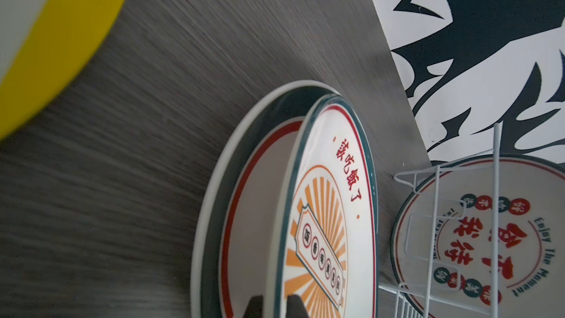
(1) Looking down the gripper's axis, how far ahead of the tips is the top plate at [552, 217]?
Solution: ~132 millimetres.
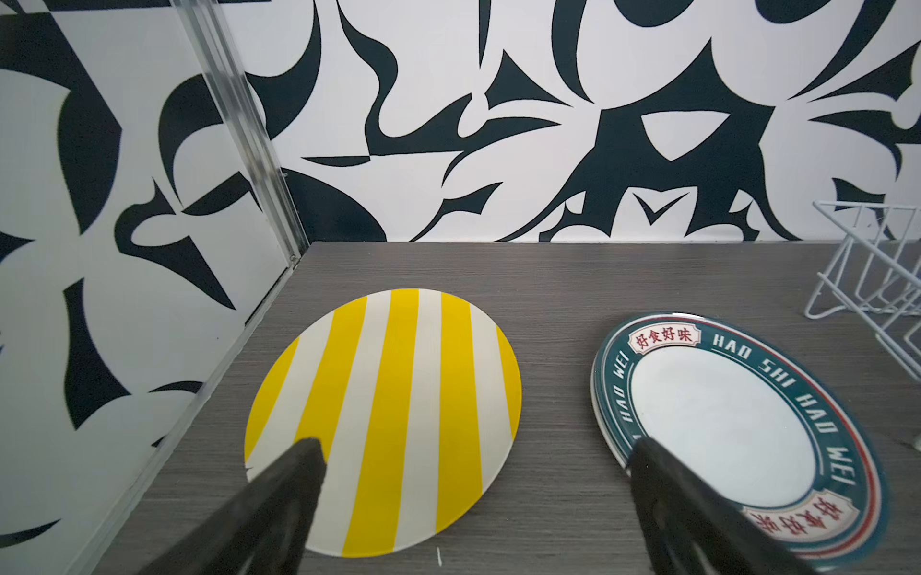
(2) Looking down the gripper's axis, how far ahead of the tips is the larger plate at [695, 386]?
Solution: ~170 millimetres.
